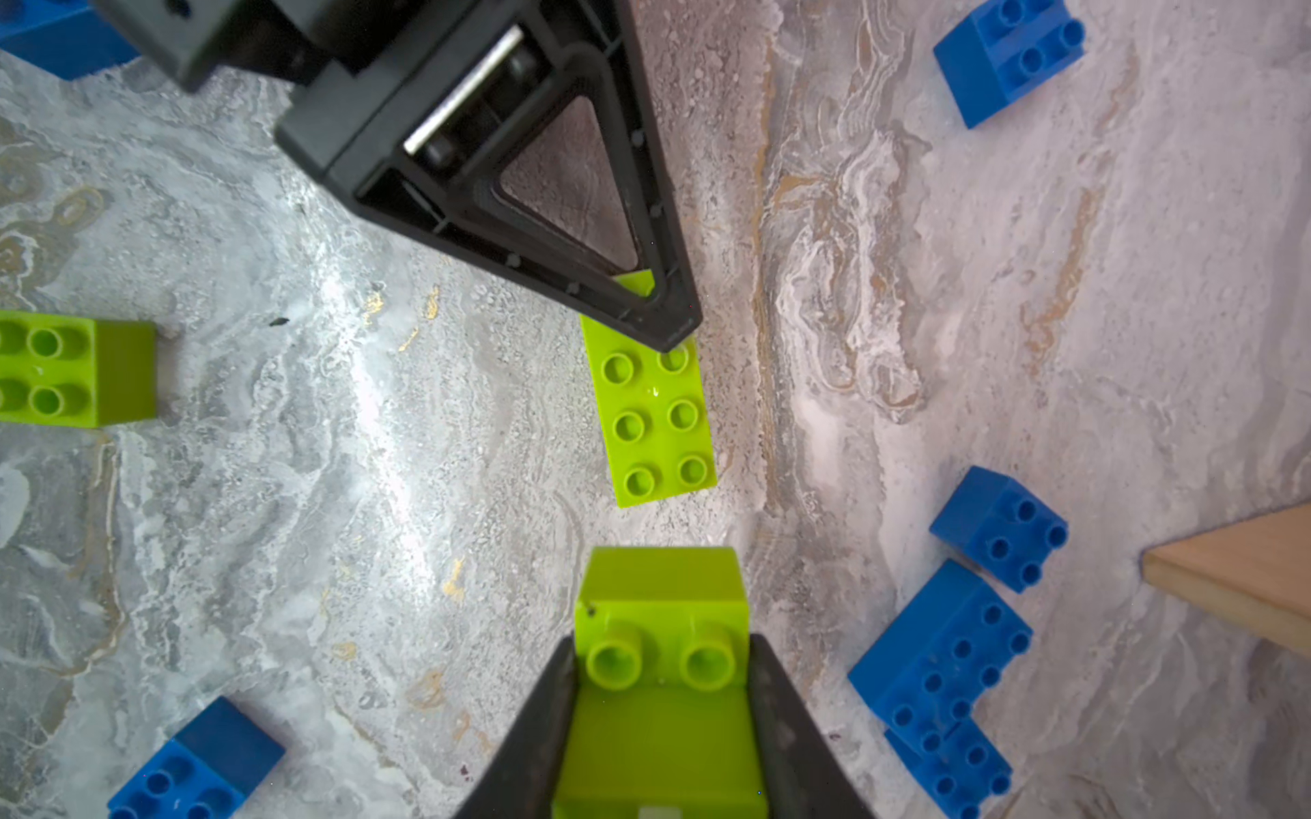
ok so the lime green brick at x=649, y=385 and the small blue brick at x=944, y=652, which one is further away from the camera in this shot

the small blue brick

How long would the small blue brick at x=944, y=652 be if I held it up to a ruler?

about 0.062 meters

